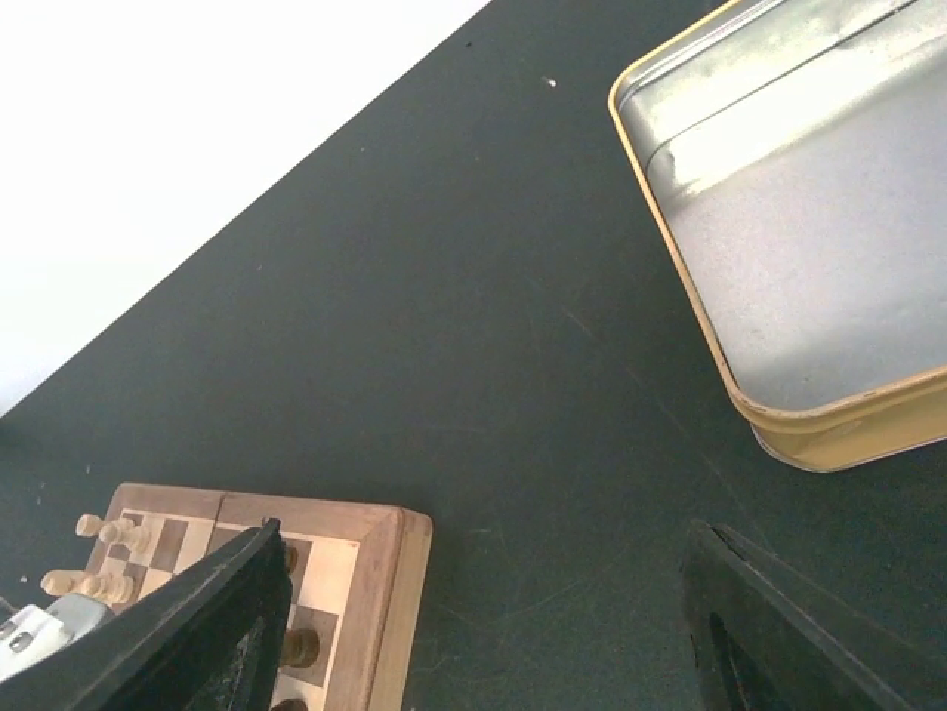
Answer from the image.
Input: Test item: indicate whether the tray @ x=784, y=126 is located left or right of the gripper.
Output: right
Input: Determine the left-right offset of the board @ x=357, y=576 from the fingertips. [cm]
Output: 5.7 cm left
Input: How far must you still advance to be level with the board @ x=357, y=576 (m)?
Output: 0.126 m
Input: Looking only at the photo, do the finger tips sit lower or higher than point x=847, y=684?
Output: higher
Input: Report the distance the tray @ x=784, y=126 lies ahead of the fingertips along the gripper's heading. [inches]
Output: 8.6 in
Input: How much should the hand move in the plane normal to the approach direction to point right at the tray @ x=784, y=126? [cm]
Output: 14.1 cm right / 5.1 cm up
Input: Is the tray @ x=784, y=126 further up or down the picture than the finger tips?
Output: up
